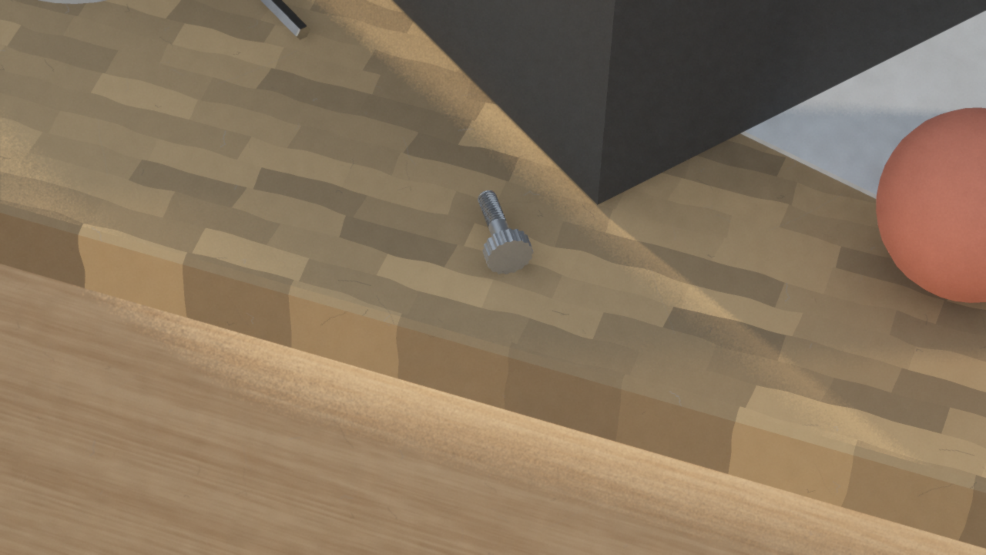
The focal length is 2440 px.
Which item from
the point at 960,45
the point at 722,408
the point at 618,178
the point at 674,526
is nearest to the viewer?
the point at 722,408

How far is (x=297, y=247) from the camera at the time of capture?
73.5cm

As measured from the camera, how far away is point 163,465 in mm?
1480

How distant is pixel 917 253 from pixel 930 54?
0.122 m

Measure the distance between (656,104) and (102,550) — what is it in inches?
30.97

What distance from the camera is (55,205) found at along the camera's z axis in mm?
743

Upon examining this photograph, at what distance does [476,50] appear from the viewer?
772mm

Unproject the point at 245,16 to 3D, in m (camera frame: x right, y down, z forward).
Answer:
(-0.081, -0.086, 0.803)

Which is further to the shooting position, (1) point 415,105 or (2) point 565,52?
(1) point 415,105

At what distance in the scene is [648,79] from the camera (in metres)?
0.721

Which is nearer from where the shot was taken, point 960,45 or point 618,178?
point 618,178

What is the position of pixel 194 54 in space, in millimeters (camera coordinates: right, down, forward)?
(-97, -72, 790)

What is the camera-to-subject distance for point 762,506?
4.828 ft

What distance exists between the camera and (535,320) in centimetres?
71.8

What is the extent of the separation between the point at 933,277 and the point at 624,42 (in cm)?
11.1

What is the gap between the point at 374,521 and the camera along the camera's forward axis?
145.6cm

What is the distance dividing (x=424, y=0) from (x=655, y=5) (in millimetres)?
113

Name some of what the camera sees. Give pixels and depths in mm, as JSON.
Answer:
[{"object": "bolt", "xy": [503, 240], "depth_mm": 720}]
